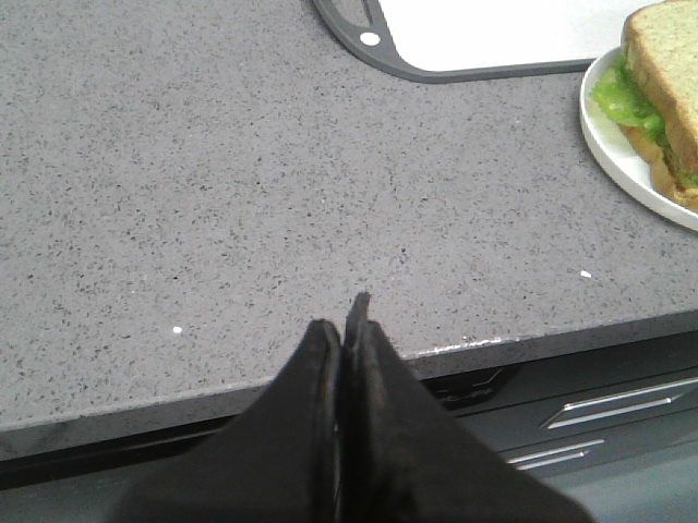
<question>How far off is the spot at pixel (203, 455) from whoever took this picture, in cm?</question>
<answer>6.5 cm.</answer>
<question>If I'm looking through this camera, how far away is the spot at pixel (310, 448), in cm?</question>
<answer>7.0 cm.</answer>
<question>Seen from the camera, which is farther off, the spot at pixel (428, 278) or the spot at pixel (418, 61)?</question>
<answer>The spot at pixel (418, 61).</answer>
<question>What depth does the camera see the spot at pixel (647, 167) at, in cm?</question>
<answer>35.4 cm.</answer>
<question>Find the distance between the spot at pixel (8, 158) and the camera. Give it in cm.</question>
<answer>33.3 cm.</answer>
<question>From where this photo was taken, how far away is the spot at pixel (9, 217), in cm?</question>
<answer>30.8 cm.</answer>
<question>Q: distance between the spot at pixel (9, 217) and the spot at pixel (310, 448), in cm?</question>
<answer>30.7 cm.</answer>
